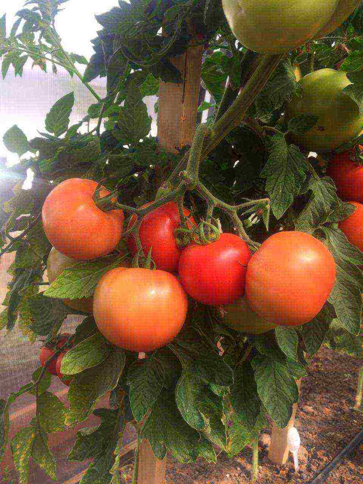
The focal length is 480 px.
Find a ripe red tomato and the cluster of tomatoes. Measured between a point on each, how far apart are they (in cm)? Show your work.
Ripe red tomato: at (139, 308), depth: about 37.1 cm
Cluster of tomatoes: at (182, 273), depth: about 39.6 cm
Difference across the image: about 4.3 cm
Depth difference = 39.6 - 37.1 = 2.5 cm
Distance = sqrt(difference across the image^2 + depth difference^2) = sqrt(4.3^2 + 2.5^2) = 5.0 cm
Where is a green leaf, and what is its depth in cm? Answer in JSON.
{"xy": [283, 174], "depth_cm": 43.5}
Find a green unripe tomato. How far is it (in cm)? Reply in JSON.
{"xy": [57, 270], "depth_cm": 43.8}
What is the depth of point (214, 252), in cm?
38.0
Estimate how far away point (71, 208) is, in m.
0.378
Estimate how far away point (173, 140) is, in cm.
52.5
